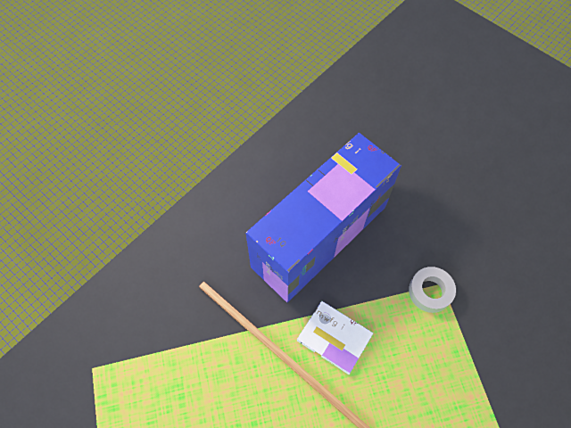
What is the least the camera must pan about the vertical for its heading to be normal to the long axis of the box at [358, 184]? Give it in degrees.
approx. 45 degrees
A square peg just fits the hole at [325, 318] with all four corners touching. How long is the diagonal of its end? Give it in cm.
approx. 1.6 centimetres
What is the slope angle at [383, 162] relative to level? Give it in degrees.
approx. 0 degrees
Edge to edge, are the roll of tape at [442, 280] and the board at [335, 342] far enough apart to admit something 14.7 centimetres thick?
nope
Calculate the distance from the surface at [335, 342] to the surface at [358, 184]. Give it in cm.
approx. 21.0 centimetres
